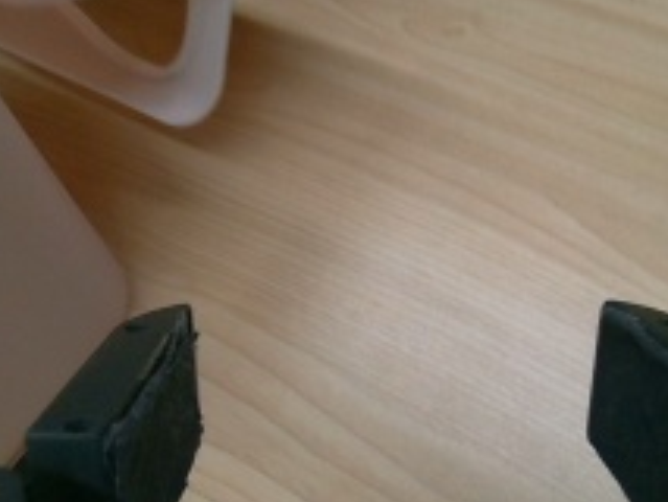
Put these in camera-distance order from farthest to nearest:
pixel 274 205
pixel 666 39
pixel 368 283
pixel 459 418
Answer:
pixel 666 39 > pixel 274 205 > pixel 368 283 > pixel 459 418

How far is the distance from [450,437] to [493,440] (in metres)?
0.01

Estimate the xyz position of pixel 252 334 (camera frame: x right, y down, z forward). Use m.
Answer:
(-0.028, 0.029, 0.237)

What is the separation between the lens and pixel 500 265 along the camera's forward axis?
0.24m

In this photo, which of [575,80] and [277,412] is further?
[575,80]

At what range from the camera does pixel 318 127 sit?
11.21 inches

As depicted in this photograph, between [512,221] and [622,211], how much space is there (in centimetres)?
3.9

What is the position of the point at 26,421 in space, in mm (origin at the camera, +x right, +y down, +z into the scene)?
(-100, 56, 219)

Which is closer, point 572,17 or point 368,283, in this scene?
point 368,283

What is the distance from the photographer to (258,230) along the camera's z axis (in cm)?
26.1

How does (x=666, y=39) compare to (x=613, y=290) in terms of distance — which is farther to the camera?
(x=666, y=39)

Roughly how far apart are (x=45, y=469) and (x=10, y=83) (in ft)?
0.99

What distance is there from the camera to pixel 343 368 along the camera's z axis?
0.23 meters

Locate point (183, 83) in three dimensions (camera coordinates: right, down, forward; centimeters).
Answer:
(-5.2, -5.7, 23.9)

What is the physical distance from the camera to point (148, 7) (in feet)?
1.11

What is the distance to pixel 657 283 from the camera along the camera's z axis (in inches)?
9.03

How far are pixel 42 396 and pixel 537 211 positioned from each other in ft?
0.60

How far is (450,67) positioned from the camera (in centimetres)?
29.3

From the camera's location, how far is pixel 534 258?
24.0 cm

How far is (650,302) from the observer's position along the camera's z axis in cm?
22.6

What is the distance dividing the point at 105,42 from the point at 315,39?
0.10 meters

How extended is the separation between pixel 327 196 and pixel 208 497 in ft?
0.39

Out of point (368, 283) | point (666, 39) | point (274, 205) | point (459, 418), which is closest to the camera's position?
point (459, 418)
